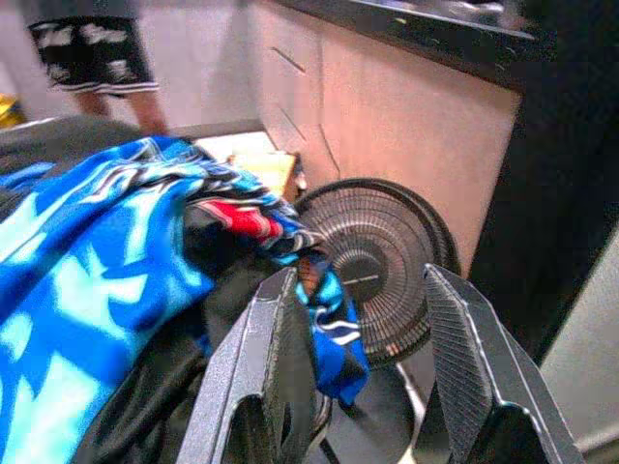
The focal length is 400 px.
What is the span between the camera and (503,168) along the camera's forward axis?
44.1 centimetres

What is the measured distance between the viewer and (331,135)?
3.818ft

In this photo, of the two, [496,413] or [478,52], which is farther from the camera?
[478,52]

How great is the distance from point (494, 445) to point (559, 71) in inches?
14.80

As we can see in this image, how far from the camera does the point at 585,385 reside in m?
0.608

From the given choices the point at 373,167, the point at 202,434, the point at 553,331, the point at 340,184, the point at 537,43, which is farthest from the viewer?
the point at 373,167

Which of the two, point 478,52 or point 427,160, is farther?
point 427,160

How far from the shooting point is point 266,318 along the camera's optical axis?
8.4 cm

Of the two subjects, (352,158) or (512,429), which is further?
(352,158)

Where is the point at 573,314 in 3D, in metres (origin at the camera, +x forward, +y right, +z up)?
(0.444, 0.286, -0.093)

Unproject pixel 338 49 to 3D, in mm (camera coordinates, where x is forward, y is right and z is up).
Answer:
(1003, 55, 459)

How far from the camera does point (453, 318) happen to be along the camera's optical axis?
86 millimetres

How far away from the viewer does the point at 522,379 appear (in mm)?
68

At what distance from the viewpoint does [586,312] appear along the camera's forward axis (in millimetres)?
452

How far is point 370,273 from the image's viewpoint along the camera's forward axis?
0.698 metres

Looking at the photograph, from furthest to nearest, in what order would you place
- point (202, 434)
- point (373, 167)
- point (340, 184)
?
point (373, 167)
point (340, 184)
point (202, 434)

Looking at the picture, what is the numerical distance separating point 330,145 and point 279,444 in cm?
115.7

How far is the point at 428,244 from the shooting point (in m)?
0.672

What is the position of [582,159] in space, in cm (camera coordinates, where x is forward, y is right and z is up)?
(35.5, 23.7, 6.4)

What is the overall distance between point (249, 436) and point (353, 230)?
0.630 m

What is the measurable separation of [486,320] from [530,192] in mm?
389

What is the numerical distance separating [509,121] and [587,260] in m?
0.214

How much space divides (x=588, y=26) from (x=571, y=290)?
252 millimetres
